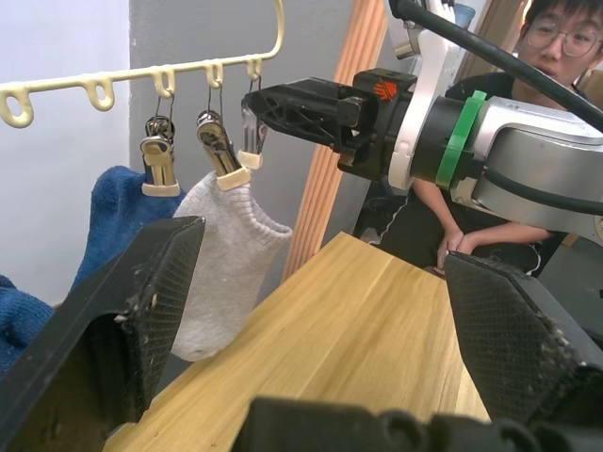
The distance between the lens and pixel (320, 310) is 47.8 cm.
Of the small orange emblem near (382, 88) and pixel (123, 23), the camera is farther from pixel (123, 23).
distance from the small orange emblem near (382, 88) to pixel (192, 384) is roughly 30.7 cm
In camera coordinates, pixel (591, 234) has a depth of 17.9 cm.
